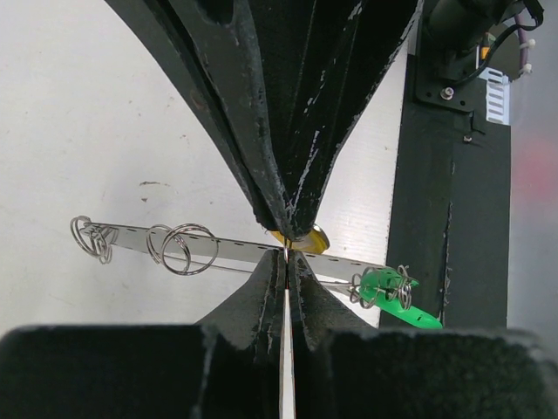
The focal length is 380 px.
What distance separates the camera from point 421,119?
1.336 ft

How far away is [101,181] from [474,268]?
1.208 ft

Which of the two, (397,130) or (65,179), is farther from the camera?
(397,130)

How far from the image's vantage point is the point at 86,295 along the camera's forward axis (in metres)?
0.327

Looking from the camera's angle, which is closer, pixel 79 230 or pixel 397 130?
pixel 79 230

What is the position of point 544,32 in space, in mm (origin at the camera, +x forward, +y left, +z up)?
(462, -335, 223)

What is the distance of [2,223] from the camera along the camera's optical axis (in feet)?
1.100

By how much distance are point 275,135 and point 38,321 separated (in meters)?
0.316

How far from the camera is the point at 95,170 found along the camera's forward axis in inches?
13.95

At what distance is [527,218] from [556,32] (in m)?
0.261

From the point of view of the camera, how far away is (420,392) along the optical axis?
3.0 cm

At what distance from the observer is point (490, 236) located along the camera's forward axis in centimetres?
37.9

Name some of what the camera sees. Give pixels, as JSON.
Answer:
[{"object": "bright green key", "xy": [398, 297]}, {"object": "keyring", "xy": [188, 250]}, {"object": "yellow key", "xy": [309, 239]}]

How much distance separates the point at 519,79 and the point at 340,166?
0.847ft

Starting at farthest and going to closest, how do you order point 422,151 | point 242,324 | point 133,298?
1. point 422,151
2. point 133,298
3. point 242,324

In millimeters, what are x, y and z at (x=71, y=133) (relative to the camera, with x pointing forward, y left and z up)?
(360, 195, 71)

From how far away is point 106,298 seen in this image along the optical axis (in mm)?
328

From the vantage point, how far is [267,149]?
0.095 m
